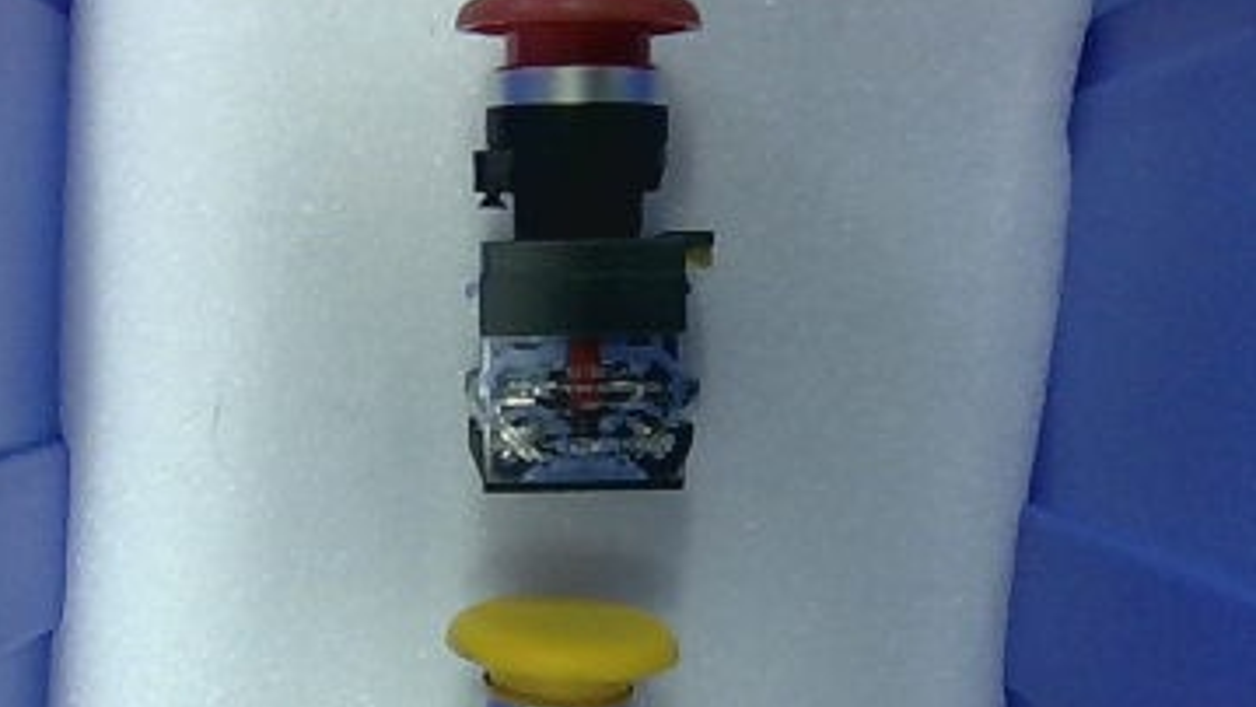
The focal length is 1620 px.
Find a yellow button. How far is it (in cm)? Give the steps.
Position in the image: (565, 656)
Edges: (452, 647), (675, 658)
Apparent span = sqrt((675 - 452)^2 + (658 - 647)^2) = 223 px
Actual span ≈ 3.6 cm
Depth = focal length * actual span / apparent span = 1620 * 3.6 / 223 = 26.2 cm
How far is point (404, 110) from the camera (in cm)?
27.6
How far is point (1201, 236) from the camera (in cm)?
22.8
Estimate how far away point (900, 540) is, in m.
0.287
